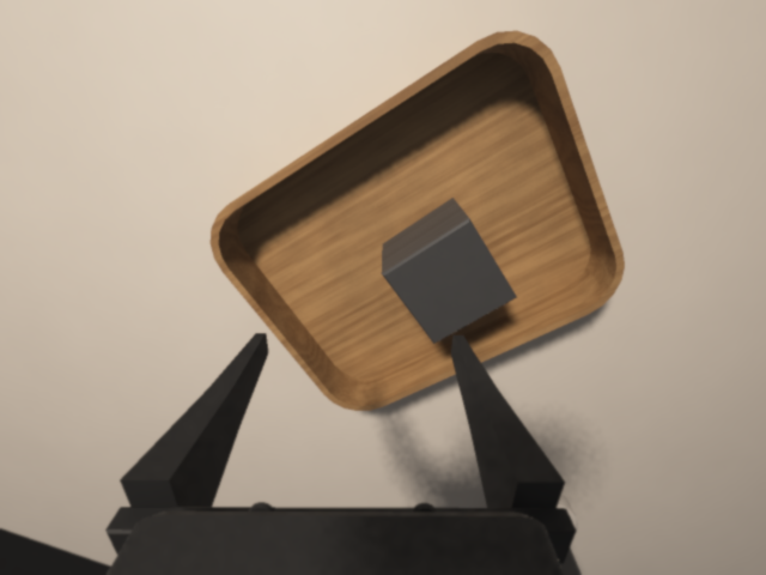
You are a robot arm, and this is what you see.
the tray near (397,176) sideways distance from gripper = right 2 centimeters
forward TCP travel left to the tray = 13 centimeters
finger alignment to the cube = right 5 centimeters; up 0 centimeters
